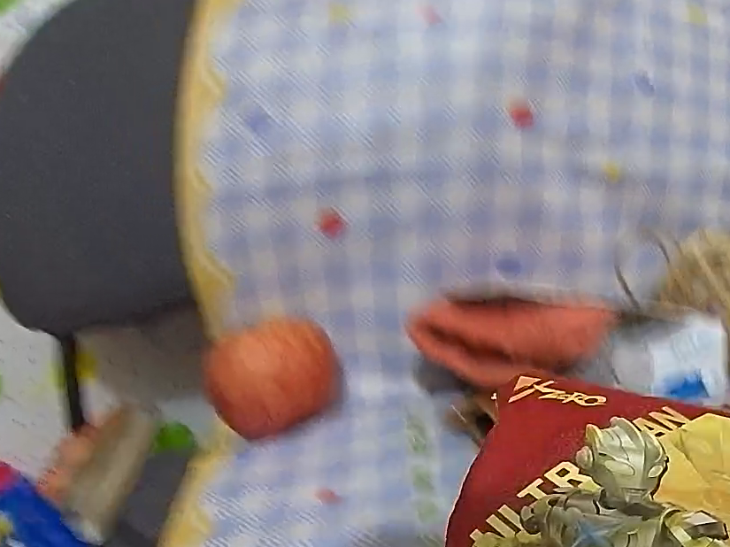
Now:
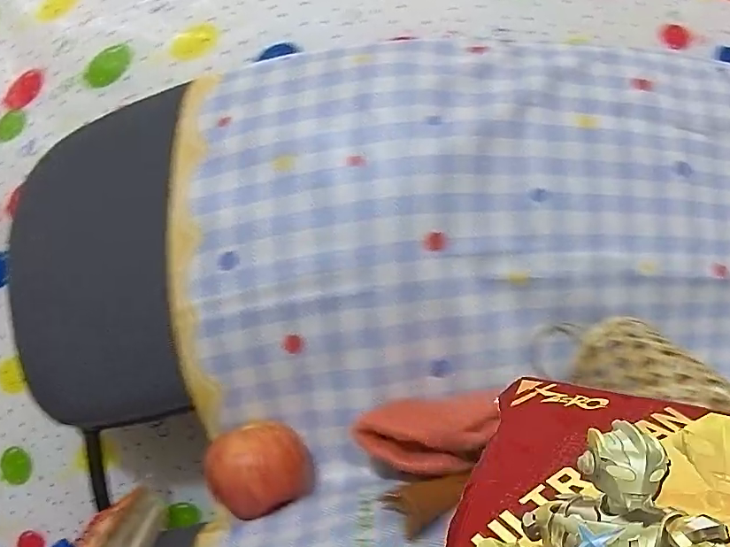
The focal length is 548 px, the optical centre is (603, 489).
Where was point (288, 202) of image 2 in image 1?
[342, 57]
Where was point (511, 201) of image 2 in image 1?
[612, 84]
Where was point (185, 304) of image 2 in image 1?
[195, 171]
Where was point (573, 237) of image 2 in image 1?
[676, 135]
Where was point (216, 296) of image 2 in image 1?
[237, 162]
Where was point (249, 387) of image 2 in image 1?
[269, 275]
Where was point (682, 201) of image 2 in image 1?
out of view
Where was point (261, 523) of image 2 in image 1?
[276, 445]
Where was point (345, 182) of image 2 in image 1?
[415, 40]
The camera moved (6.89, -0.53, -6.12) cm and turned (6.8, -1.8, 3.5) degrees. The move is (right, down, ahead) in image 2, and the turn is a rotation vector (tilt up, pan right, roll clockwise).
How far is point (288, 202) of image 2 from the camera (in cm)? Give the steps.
In image 1: (342, 57)
Lens distortion: too large to triangulate
Estimated depth ≈ 30.1 cm
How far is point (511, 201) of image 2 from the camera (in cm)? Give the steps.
In image 1: (612, 84)
Lens distortion: too large to triangulate
Estimated depth ≈ 36.8 cm
